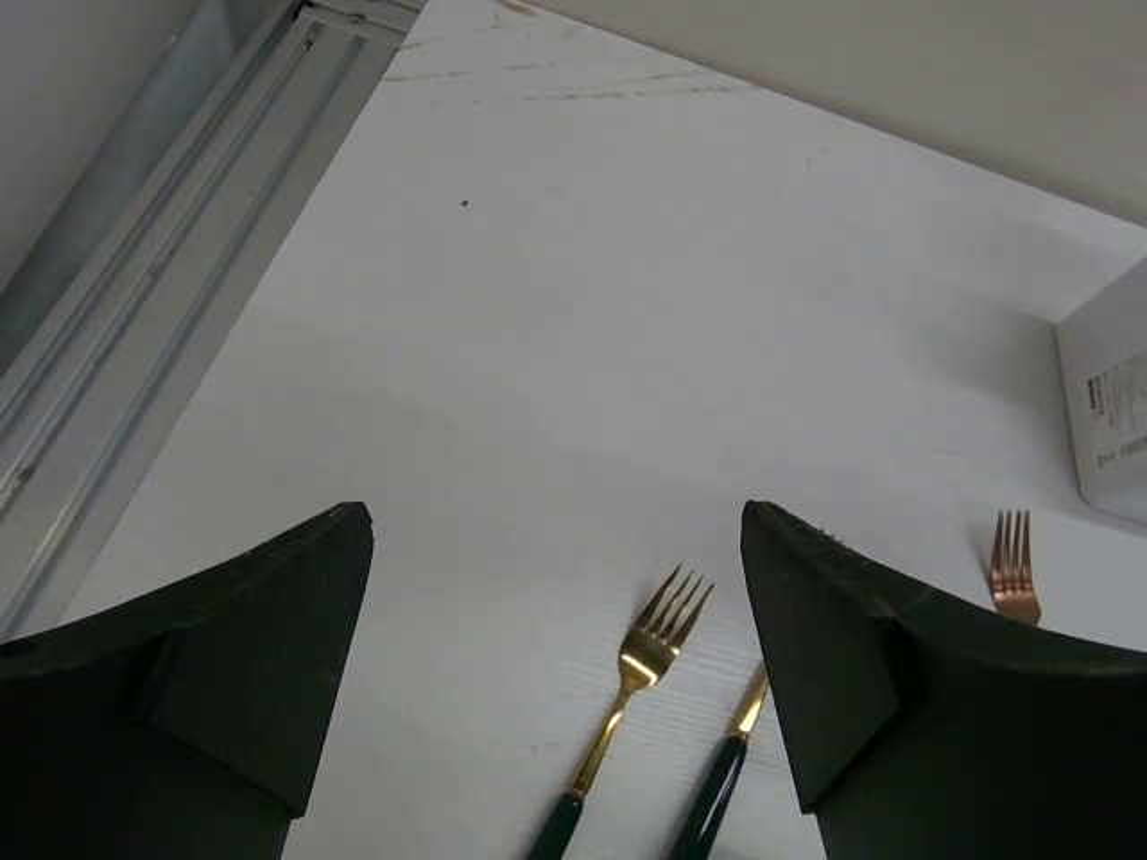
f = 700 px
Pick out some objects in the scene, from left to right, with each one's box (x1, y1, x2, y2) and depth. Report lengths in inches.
gold fork: [527, 566, 713, 860], 12.7 in
gold fork: [991, 511, 1041, 625], 14.6 in
white box: [1057, 260, 1147, 523], 16.8 in

